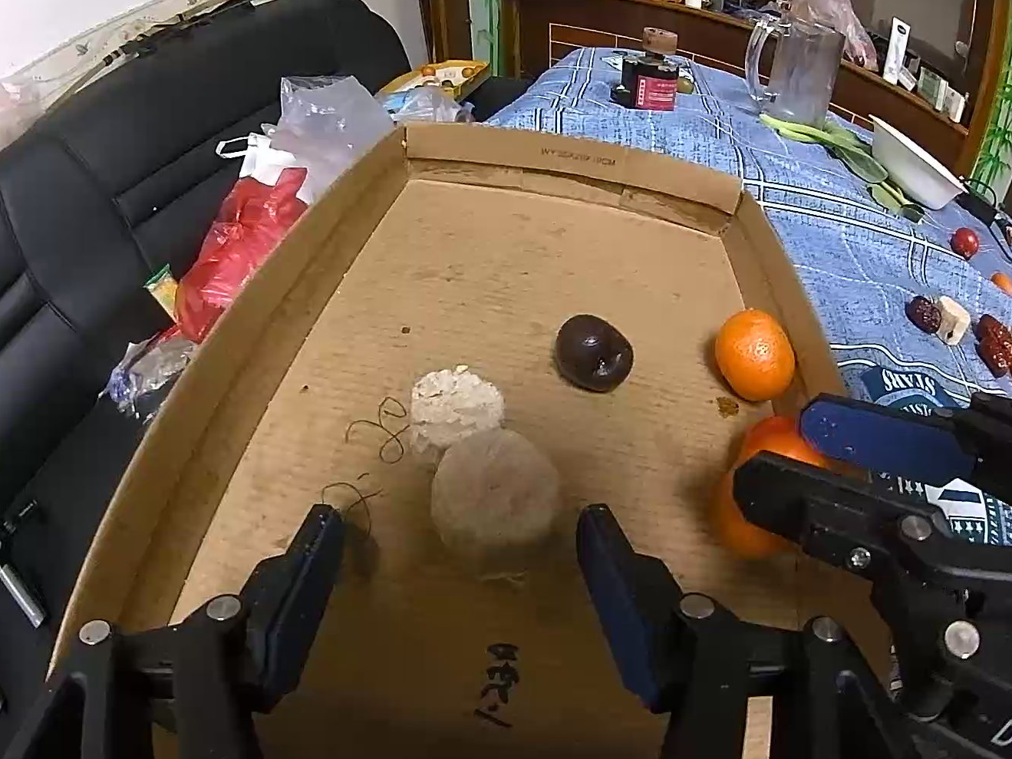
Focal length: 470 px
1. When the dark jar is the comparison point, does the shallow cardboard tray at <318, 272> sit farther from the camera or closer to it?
closer
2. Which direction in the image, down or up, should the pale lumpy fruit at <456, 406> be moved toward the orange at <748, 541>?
down
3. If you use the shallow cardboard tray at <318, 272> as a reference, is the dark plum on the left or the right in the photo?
right
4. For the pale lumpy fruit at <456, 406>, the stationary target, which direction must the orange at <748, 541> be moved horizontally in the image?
left
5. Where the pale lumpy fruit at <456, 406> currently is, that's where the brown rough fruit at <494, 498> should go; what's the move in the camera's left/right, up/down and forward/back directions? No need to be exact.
left by 0 inches, up by 1 inch, forward by 1 inch
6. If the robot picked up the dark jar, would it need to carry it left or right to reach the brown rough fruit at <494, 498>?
left
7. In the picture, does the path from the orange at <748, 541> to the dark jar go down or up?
up
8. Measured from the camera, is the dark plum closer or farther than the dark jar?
closer
